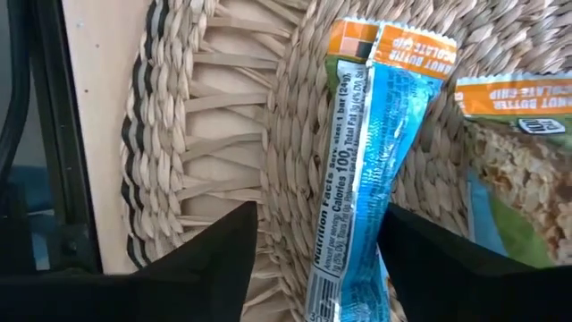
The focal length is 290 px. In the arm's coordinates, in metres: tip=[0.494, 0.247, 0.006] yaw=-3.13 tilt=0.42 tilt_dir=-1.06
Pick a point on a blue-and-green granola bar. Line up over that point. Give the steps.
Blue-and-green granola bar: pixel (353, 197)
Where the gripper would land: (318, 209)
Offset right in the picture ≈ 0.012 m
Offset up in the picture ≈ 0.007 m
Picture right, in the arm's axes = (cos(yaw), sin(yaw)) = (cos(-3.13), sin(-3.13)) = (-1.000, -0.012)
Picture up, in the arm's axes = (-sin(yaw), cos(yaw)) = (0.012, -1.000)
Move = offset right × picture right + offset up × picture up = 0.012 × (-1.000, -0.012) + 0.007 × (0.012, -1.000) = (-0.012, -0.007) m
Goal = tip + move = (0.494, 0.247) + (-0.012, -0.007) = (0.482, 0.240) m
Length of the move = √((-0.012)² + (-0.007)²) = 0.014 m
Already lined up (within 0.02 m)? 0.014 < 0.02, so yes
